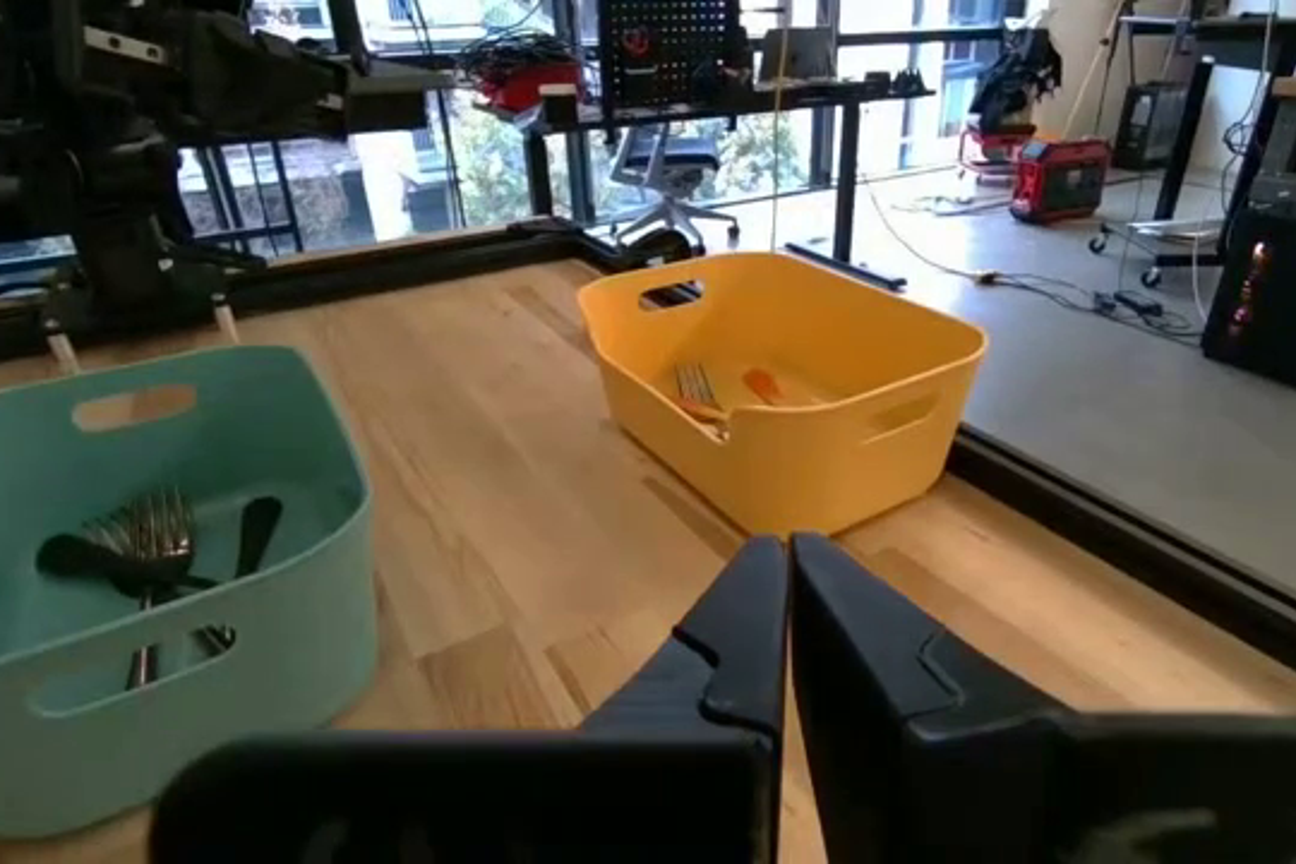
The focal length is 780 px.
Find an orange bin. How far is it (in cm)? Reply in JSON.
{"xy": [810, 452], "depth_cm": 32.6}
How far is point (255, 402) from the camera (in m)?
0.379
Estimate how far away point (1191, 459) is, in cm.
212.3
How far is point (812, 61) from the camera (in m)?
2.939
